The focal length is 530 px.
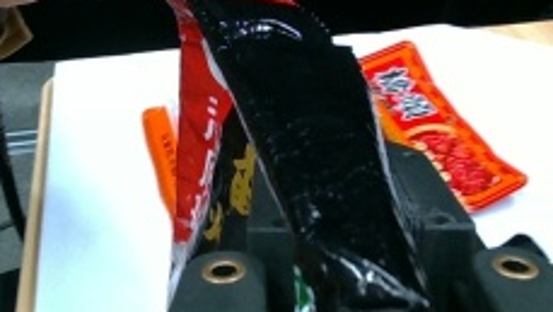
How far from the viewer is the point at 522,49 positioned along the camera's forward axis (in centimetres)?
53.5

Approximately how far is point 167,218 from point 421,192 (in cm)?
29.7

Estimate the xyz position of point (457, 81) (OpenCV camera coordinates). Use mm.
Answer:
(172, -71, 491)

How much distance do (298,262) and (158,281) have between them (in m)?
0.27

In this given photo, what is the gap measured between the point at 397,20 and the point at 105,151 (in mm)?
1155

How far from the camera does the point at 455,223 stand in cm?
8.0

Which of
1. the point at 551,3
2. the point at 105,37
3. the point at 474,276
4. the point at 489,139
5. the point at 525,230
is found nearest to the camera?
the point at 474,276

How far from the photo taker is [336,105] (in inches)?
3.75

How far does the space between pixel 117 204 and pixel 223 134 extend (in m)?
0.25

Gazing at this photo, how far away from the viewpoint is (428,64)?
508 mm

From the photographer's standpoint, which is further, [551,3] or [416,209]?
[551,3]

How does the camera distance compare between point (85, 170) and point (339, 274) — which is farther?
point (85, 170)

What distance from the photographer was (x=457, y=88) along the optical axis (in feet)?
1.58

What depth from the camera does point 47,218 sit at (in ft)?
1.20

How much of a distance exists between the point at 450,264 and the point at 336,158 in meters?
0.02

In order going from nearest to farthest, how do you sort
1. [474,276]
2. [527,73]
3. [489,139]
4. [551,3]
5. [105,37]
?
[474,276], [489,139], [527,73], [105,37], [551,3]

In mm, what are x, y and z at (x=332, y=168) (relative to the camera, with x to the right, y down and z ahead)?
(9, 2, 84)

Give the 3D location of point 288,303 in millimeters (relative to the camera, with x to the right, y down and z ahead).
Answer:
(2, 21, 77)

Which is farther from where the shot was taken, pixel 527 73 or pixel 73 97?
pixel 527 73

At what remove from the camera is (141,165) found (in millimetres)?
401

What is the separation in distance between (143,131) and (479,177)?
0.27 meters

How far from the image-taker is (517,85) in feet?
1.60

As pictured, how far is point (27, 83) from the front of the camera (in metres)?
1.49
